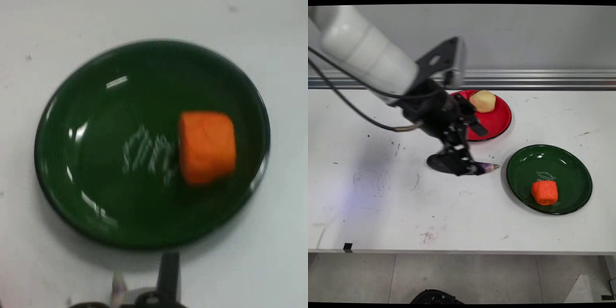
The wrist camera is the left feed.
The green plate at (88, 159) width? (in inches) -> 8.4
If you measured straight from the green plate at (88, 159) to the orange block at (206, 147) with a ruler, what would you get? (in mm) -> 124
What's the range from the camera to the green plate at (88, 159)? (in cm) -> 44.6
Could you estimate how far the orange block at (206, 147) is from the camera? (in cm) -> 39.6
